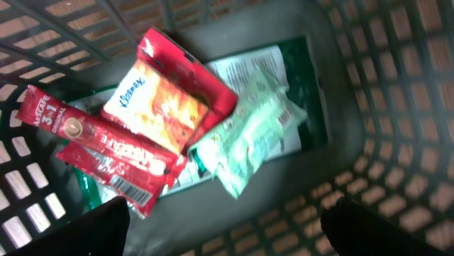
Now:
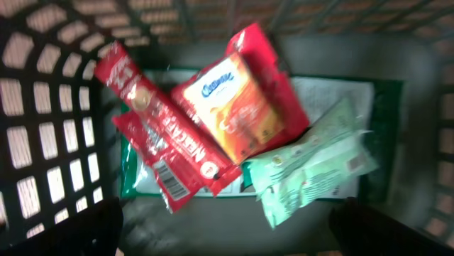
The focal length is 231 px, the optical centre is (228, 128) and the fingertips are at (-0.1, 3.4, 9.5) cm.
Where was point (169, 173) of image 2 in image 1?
[126, 184]
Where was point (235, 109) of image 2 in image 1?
[157, 107]
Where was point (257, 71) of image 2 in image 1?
[172, 68]
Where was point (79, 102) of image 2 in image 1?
[17, 153]
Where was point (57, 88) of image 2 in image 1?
out of view
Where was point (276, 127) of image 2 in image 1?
[200, 110]
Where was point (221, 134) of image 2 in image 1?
[153, 132]
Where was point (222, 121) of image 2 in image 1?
[148, 121]
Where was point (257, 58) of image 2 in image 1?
[167, 57]
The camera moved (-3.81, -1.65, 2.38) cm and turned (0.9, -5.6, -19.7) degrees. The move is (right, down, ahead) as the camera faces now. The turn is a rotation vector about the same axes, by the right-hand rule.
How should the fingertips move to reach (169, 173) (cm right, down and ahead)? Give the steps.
Same point in image 1: (126, 184)
Lens distortion: small
With the camera's turn undone = (126, 184) rotated by (-0.9, 5.6, 19.7) degrees = (139, 153)
Shift in x = 139 - 169 = -30 px
Pixels from centre = 139 - 228 = -89 px
Depth = (focal length * move right - pixels from centre * move ahead) / shift = (231 * (-3.81) - (-89) * 2.38) / (-30) = (-880.11 - (-211.82)) / (-30) = -668.29 / (-30) = 22.3 cm
Right of the camera = (x - centre x) * depth / focal length = (169 - 228) * 22.3 / 231 = -5.7 cm
Down from the camera = (y - centre y) * depth / focal length = (173 - 128) * 22.3 / 231 = 4.3 cm
From the fingertips = (right, down, depth) - fingertips = (-5.7, 4.3, 22.3) - (-0.1, 3.4, 9.5) = (-5.6, 0.9, 12.8) cm
Between the fingers? no
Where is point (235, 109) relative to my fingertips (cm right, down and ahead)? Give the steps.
Same point in image 1: (157, 107)
Lens distortion: small
With the camera's turn undone = (157, 107) rotated by (-0.9, 5.6, 19.7) degrees = (191, 93)
Shift in x = 191 - 235 = -44 px
Pixels from centre = 191 - 228 = -37 px
Depth = (focal length * move right - pixels from centre * move ahead) / shift = (231 * (-3.81) - (-37) * 2.38) / (-44) = (-880.11 - (-88.06)) / (-44) = -792.05 / (-44) = 18.0 cm
Right of the camera = (x - centre x) * depth / focal length = (235 - 228) * 18.0 / 231 = 0.5 cm
Down from the camera = (y - centre y) * depth / focal length = (109 - 128) * 18.0 / 231 = -1.5 cm
From the fingertips = (right, down, depth) - fingertips = (0.5, -1.5, 18.0) - (-0.1, 3.4, 9.5) = (0.6, -4.9, 8.5) cm
Between the fingers? no
